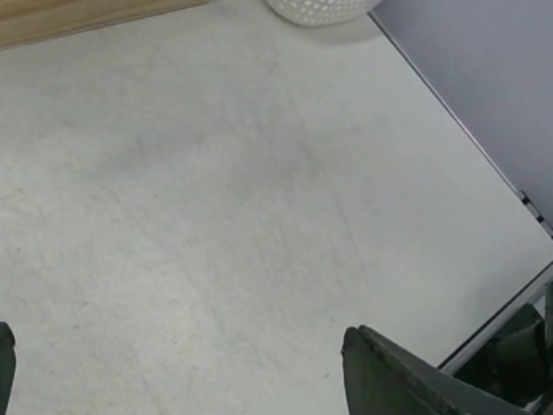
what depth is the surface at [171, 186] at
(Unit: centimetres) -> It's about 55.6 cm away.
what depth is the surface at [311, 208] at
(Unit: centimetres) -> It's about 62.9 cm away.
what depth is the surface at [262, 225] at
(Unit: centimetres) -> It's about 58.6 cm away.
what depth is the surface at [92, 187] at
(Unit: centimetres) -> It's about 51.3 cm away.
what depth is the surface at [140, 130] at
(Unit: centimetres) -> It's about 57.3 cm away.
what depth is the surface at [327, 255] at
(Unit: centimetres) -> It's about 60.7 cm away.
